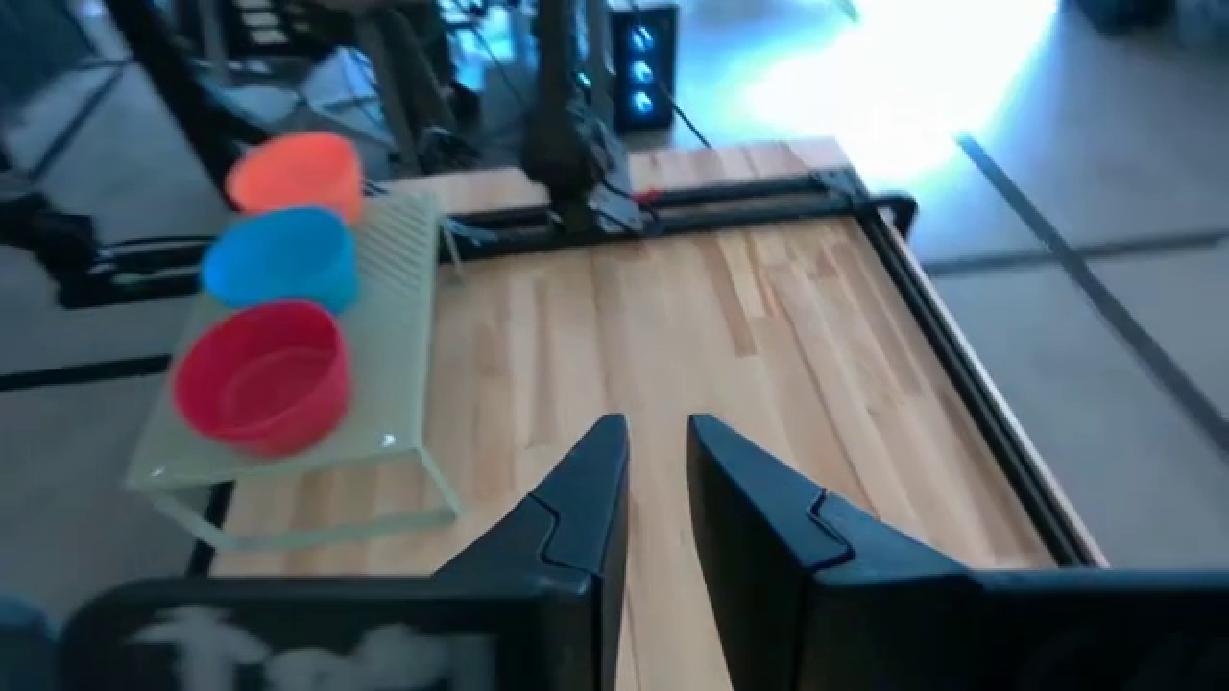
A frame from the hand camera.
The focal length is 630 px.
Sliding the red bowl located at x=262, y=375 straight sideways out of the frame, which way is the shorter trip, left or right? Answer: left
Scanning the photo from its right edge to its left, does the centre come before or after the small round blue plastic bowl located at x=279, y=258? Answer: before
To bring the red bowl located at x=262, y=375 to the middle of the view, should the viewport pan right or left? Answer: left
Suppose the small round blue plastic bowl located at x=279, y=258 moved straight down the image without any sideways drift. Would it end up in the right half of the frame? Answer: no
